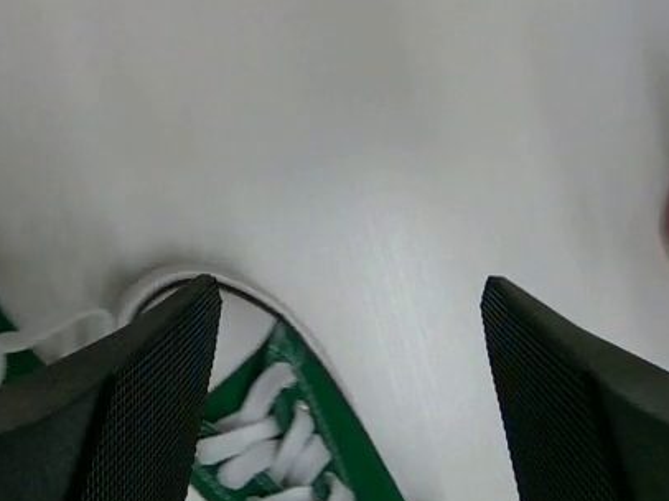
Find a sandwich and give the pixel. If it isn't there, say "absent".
absent

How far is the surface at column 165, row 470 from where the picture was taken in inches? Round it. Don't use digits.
Four inches

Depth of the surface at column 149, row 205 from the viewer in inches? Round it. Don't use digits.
Thirteen inches

